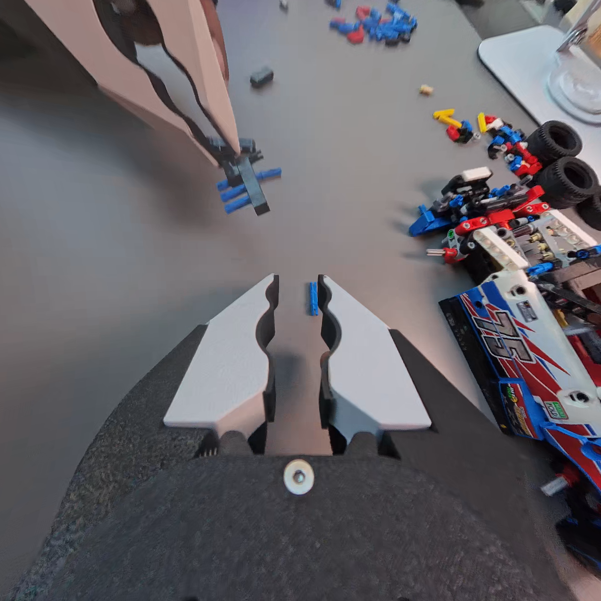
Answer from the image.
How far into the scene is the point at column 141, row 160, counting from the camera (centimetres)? about 18.8 cm
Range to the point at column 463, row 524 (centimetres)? about 4.4 cm
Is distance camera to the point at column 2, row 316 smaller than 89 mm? no
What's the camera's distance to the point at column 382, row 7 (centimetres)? about 29.2 cm
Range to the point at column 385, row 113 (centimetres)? about 24.3 cm
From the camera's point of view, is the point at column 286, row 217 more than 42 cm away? no
